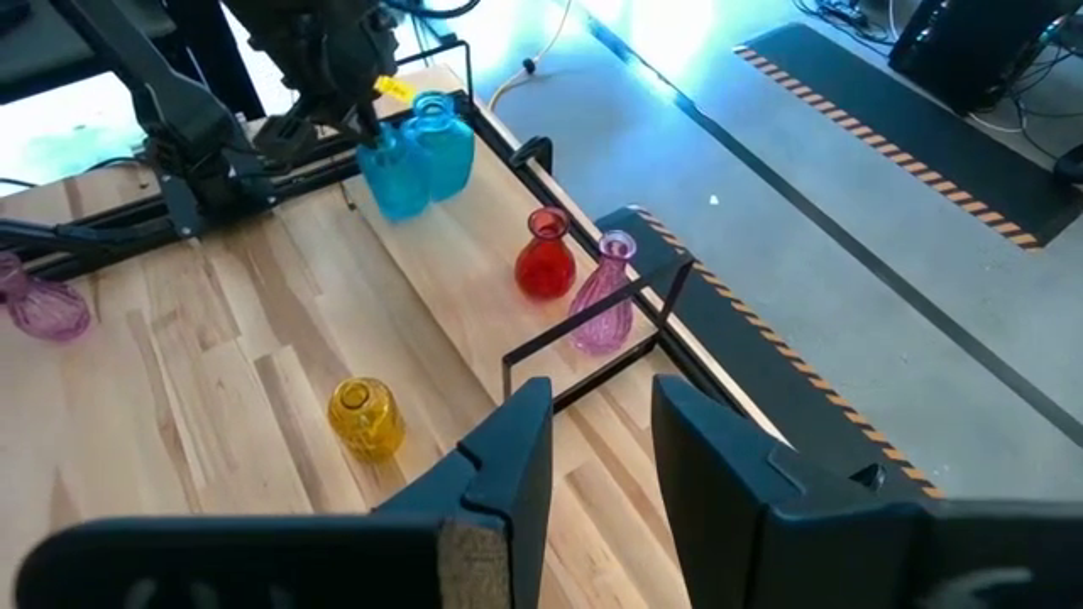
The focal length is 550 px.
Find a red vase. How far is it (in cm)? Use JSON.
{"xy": [547, 263], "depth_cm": 58.4}
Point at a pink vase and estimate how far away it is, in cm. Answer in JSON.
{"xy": [46, 305], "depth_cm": 57.3}
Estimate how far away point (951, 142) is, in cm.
226.0
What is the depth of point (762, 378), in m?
1.597
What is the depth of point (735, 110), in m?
2.296
